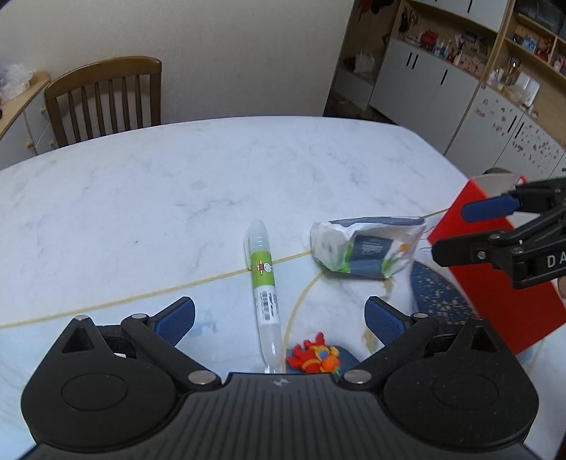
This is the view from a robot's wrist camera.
what is distance between the spot at x=460, y=194 and the spot at x=431, y=70
In cm, please. Answer: Approximately 214 centimeters.
distance from camera to the spot at x=403, y=112 (cm)? Answer: Approximately 202 centimeters.
what is distance of the spot at x=366, y=68 to the camera
In cm, please. Answer: Approximately 228 centimeters.
Need depth of the spot at x=460, y=194 from the camera. In cm, please. Answer: Approximately 26 centimeters.
Give the depth of the spot at x=156, y=171 relative to the camera. In cm, please. Answer: Approximately 31 centimeters.
Find the depth of the spot at x=163, y=179. In cm, please. Answer: Approximately 30 centimeters.
From the camera's viewpoint, is the spot at x=100, y=118 closer in than the spot at x=431, y=70? Answer: Yes.
